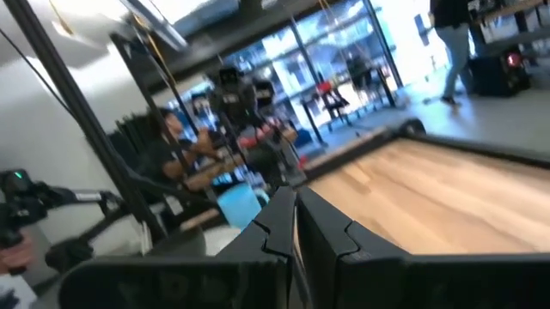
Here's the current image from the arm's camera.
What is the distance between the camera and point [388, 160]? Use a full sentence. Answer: The range from the camera to point [388, 160] is 0.67 m.
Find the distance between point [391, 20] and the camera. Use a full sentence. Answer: In this image, the depth of point [391, 20] is roughly 4.46 m.
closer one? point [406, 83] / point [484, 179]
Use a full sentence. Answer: In this photo, of point [406, 83] and point [484, 179], the one closer to the camera is point [484, 179].
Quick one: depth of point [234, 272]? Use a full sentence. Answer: From where the picture was taken, point [234, 272] is about 0.03 m away.
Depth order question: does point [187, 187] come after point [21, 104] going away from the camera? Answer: no
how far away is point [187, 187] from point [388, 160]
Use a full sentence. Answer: The Euclidean distance from point [388, 160] to point [187, 187] measures 1.45 m.
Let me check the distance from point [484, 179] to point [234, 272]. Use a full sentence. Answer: Point [484, 179] and point [234, 272] are 0.52 m apart.
